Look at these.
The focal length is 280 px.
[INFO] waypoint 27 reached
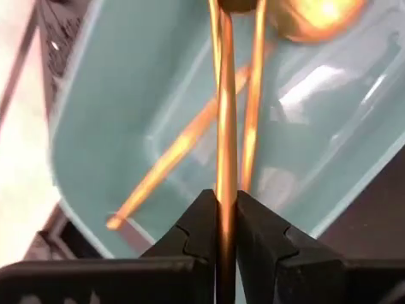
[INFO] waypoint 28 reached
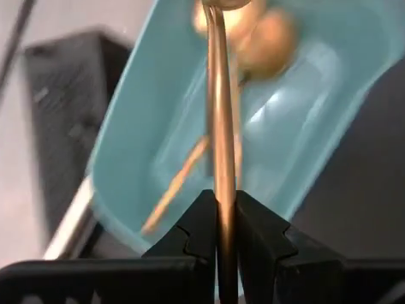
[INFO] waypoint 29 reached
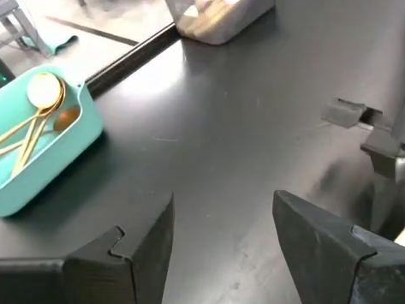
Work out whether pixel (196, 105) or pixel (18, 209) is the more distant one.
pixel (196, 105)

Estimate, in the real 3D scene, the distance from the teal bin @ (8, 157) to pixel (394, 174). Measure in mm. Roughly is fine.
464

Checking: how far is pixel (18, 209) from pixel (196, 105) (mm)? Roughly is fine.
266

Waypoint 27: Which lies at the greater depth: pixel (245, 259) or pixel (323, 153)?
pixel (323, 153)

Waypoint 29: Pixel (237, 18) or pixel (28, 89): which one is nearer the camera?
pixel (28, 89)

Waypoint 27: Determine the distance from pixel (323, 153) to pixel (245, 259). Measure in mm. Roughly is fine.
109

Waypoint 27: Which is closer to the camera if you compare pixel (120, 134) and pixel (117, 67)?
pixel (117, 67)

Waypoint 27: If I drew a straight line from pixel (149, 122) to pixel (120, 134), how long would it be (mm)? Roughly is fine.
22

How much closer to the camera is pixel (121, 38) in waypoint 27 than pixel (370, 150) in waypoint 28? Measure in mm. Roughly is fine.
79

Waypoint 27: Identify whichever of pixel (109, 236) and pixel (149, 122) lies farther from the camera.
pixel (149, 122)

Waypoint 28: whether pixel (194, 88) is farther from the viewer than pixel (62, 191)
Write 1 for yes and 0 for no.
0

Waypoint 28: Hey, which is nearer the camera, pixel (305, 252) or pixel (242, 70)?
pixel (305, 252)

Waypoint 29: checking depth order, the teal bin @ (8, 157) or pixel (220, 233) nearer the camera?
pixel (220, 233)

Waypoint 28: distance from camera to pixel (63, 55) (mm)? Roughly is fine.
624

